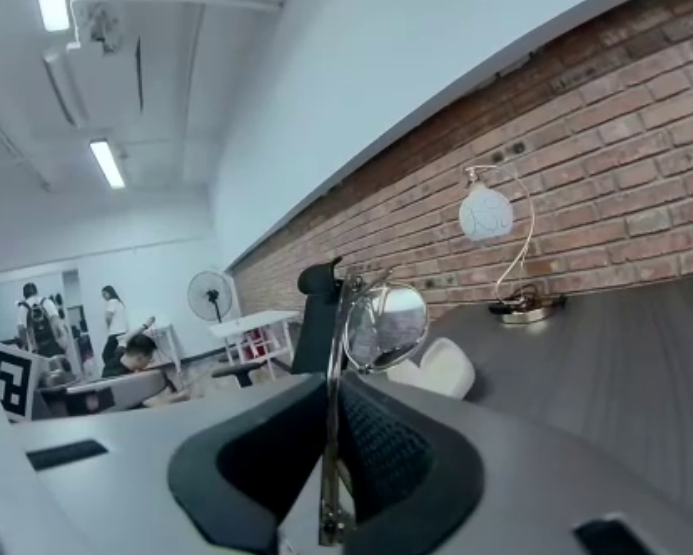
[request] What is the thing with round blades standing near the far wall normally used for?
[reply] It is a fan, used to blow air and keep people cool.
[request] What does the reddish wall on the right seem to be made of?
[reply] It seems to be made of bricks.
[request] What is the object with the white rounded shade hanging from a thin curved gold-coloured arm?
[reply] It is a table lamp.
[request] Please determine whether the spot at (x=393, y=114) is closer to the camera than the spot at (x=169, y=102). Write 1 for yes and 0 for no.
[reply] 1
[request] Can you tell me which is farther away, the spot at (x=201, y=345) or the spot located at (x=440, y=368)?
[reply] the spot at (x=201, y=345)
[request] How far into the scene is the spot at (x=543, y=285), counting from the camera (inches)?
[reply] 25.9 inches
